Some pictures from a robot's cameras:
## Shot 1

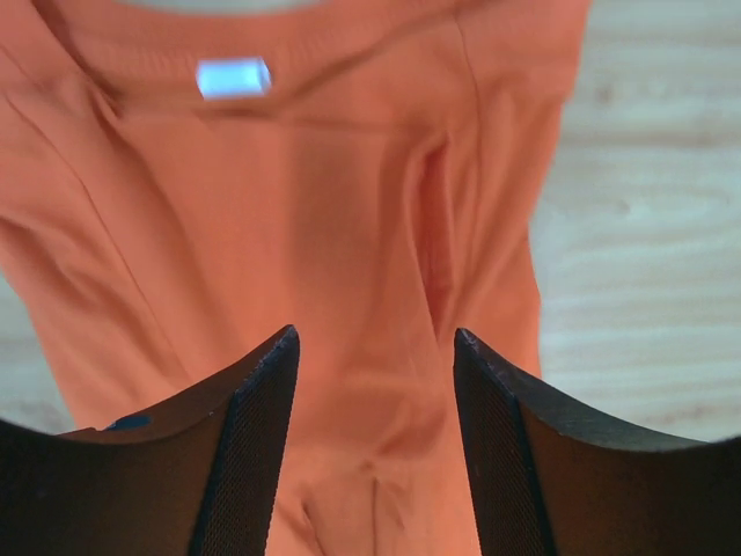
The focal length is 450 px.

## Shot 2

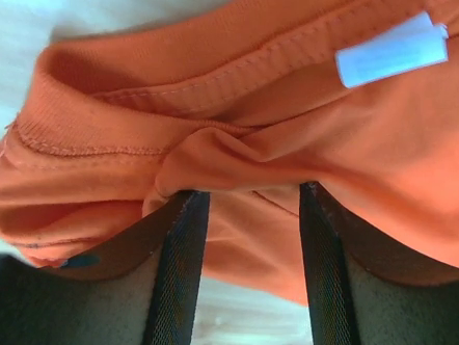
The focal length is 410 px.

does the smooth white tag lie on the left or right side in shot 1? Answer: left
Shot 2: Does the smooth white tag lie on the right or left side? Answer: right
